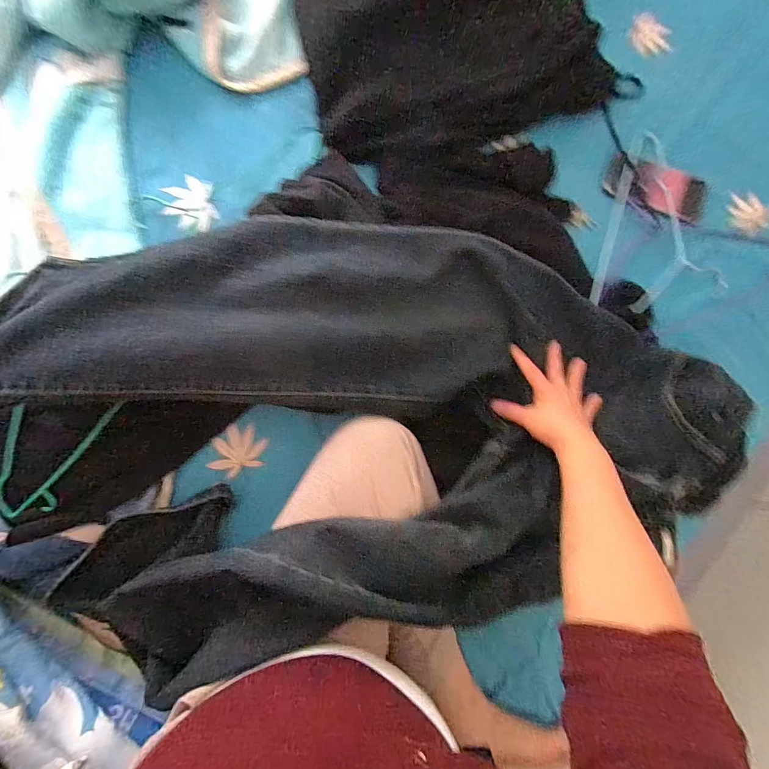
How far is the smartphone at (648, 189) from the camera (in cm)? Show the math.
Edges: (604, 174), (705, 206)
Actual size across the view ≈ 15.7 cm
Size in pixels = sqrt((705 - 604)^2 + (206 - 174)^2) = 106 px
Focal length ≈ 370 px
Distance from the camera = focal length * actual size / size in pixels = 370 * 15.7 / 106 = 54.8 cm
